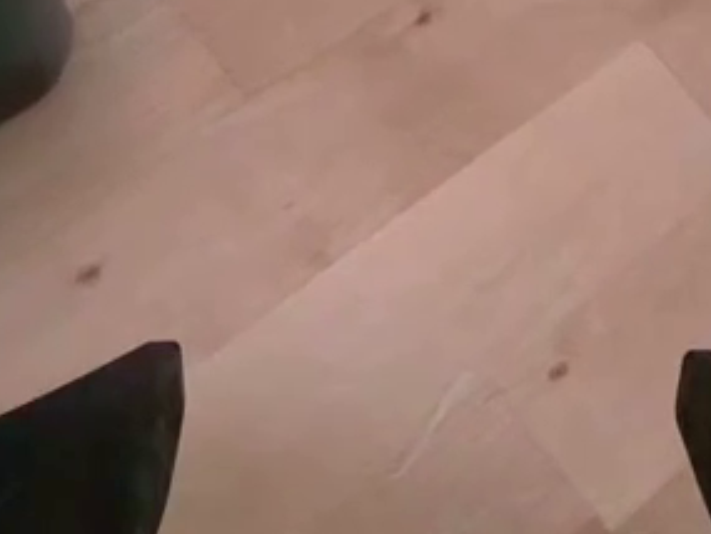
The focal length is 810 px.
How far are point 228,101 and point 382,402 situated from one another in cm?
8.7

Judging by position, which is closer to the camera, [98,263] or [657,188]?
[98,263]

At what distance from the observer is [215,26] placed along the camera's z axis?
21.6 centimetres

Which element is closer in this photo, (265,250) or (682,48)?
(265,250)

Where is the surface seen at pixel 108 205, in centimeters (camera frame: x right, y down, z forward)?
(-6.1, -1.5, 20.2)

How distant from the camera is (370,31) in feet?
0.72

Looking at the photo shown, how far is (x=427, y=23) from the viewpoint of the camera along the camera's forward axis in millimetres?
223

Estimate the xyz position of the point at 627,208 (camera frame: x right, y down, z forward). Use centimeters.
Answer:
(7.3, -1.6, 21.7)

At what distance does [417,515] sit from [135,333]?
0.08m

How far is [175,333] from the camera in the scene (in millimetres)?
196

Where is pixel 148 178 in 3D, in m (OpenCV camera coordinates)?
(-0.052, -0.022, 0.204)

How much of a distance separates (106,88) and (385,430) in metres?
0.11

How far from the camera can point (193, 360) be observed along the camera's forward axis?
19.5 cm

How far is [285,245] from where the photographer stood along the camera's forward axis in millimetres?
204

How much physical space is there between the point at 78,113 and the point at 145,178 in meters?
0.03

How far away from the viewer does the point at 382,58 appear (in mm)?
219

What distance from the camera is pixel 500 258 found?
21.0 cm

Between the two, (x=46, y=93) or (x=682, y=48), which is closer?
(x=46, y=93)

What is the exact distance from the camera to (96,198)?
202mm
